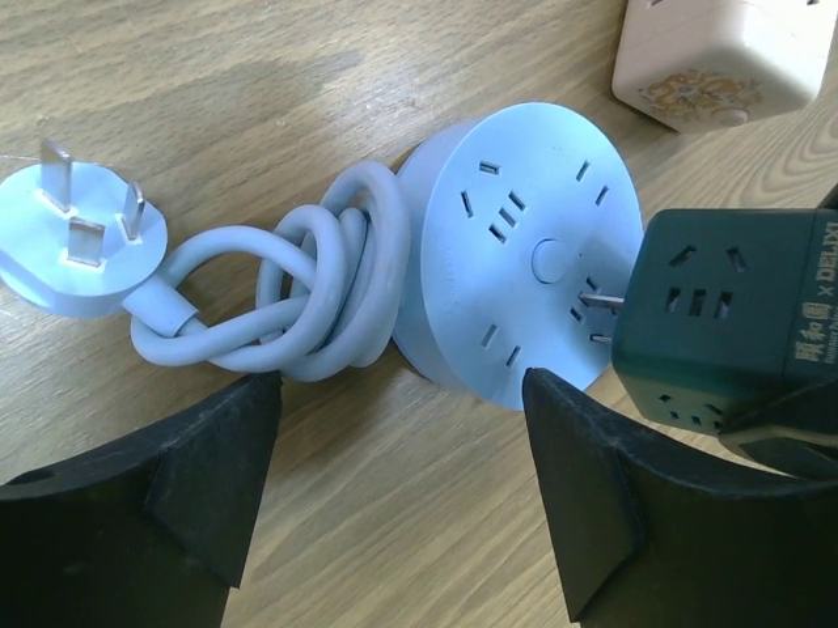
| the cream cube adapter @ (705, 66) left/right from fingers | 0.10 m right. |
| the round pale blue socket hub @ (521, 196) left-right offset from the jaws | 0.04 m right. |
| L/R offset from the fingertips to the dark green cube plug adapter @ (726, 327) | 0.08 m right. |
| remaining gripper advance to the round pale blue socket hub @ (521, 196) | 0.05 m. |
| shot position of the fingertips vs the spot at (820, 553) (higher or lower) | Higher. |
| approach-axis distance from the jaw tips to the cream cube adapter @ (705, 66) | 0.10 m. |
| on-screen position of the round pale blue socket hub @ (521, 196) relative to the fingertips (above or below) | Above. |
